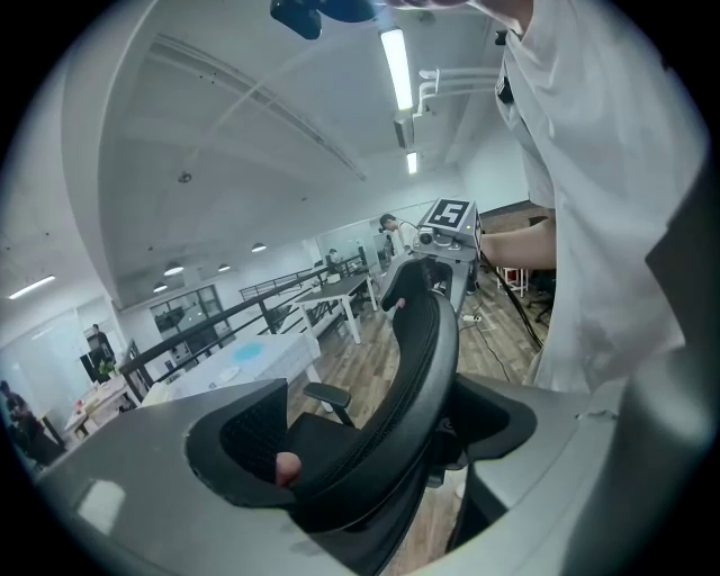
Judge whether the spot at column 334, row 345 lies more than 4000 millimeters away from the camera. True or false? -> False
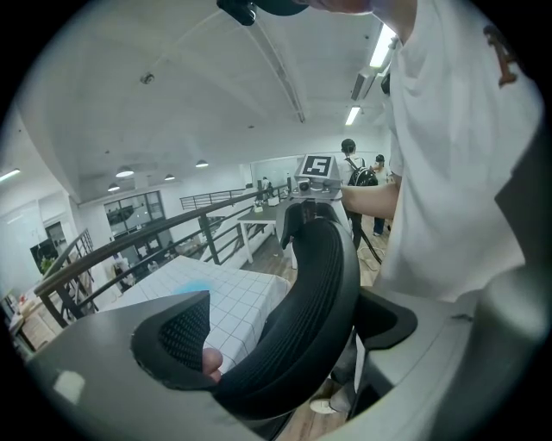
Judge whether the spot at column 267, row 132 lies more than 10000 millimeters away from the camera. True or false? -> False
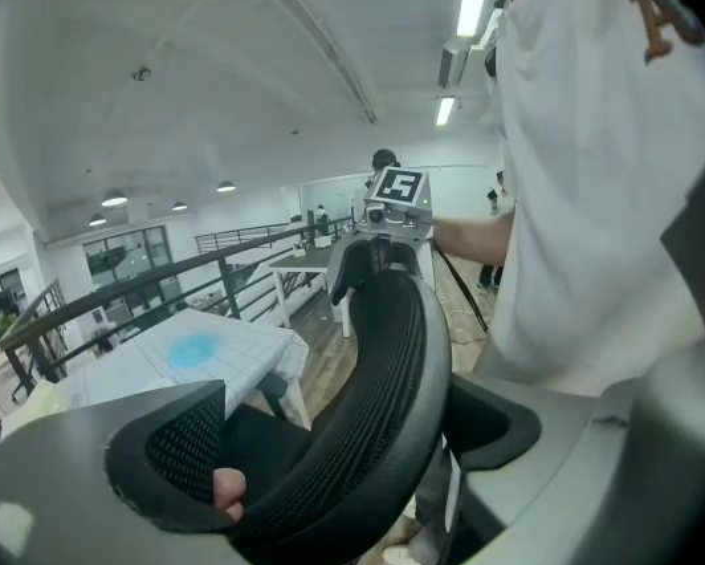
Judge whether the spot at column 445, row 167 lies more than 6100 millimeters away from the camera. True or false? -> False
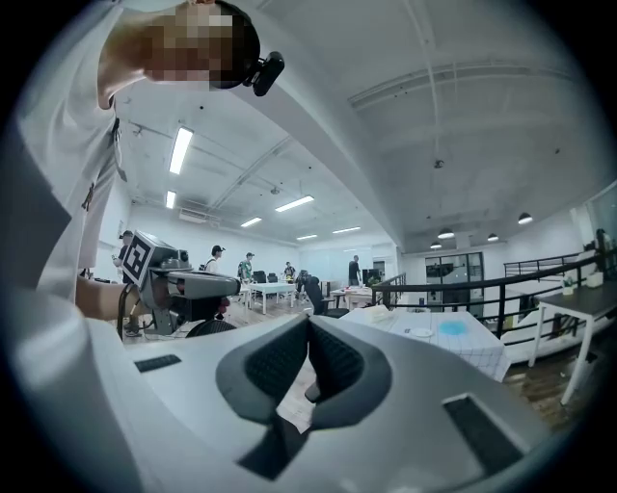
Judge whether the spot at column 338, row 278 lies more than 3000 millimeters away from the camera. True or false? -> True
